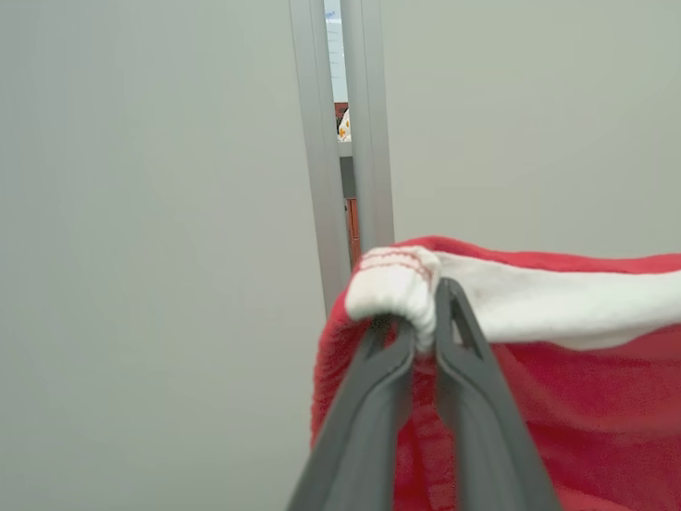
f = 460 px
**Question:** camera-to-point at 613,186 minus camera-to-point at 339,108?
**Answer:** Behind the point at 339,108, at a greater camera distance, sits the point at 613,186, by 0.083 metres.

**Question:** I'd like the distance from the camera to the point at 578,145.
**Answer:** Looking through the camera, the point at 578,145 is about 0.516 metres away.

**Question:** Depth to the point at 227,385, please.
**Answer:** The distance between the lens and the point at 227,385 is 0.483 metres.

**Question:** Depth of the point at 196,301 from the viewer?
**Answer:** The range from the camera to the point at 196,301 is 0.460 metres.

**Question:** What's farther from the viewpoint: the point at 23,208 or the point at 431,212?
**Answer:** Depth comparison of the point at 23,208 and the point at 431,212: the farther is the point at 431,212.

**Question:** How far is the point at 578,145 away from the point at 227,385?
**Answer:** Measured in 3D, the distance from the point at 578,145 to the point at 227,385 is 0.486 metres.

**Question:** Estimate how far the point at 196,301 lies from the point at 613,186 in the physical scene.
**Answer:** Measured in 3D, the distance from the point at 613,186 to the point at 196,301 is 0.511 metres.

